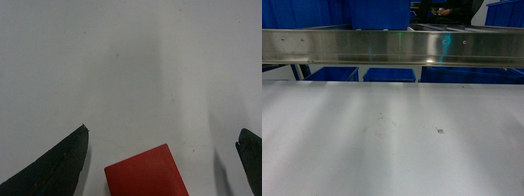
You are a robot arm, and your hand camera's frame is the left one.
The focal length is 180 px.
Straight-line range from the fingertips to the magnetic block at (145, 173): 24 millimetres.
